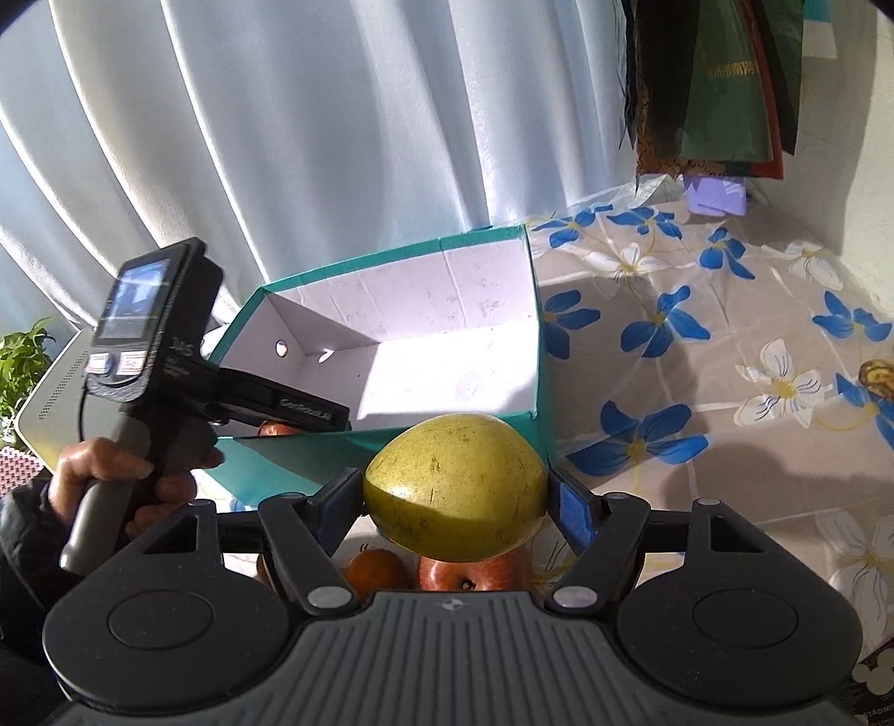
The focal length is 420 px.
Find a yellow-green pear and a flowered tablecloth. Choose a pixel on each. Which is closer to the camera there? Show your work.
Yellow-green pear: pixel (456, 495), depth ≈ 11.3 cm
Flowered tablecloth: pixel (699, 347), depth ≈ 32.9 cm
Compare the depths: 11.3 < 32.9
Closer: yellow-green pear
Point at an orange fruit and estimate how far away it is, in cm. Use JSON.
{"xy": [375, 570], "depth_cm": 23.9}
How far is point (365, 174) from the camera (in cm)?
51.1
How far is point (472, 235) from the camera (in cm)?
35.6
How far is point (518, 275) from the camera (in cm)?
37.8
